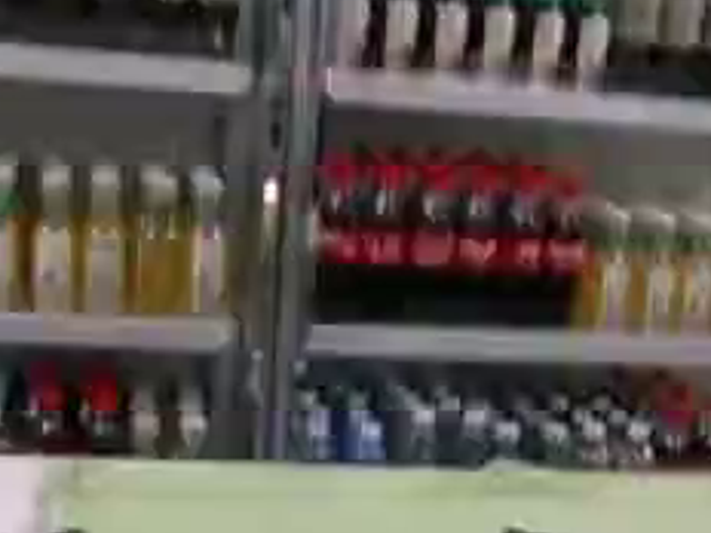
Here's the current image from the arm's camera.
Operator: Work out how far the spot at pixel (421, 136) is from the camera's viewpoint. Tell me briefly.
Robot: 177 cm.
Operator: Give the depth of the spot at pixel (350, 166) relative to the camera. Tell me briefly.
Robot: Its depth is about 148 cm.
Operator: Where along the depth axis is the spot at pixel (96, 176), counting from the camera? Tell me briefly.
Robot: That's 139 cm.
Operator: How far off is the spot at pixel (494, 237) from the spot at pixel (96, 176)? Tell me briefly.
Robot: About 59 cm apart.
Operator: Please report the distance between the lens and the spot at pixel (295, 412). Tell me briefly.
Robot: Roughly 147 cm.
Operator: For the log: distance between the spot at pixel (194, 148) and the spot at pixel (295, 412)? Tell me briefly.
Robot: Roughly 49 cm in a straight line.
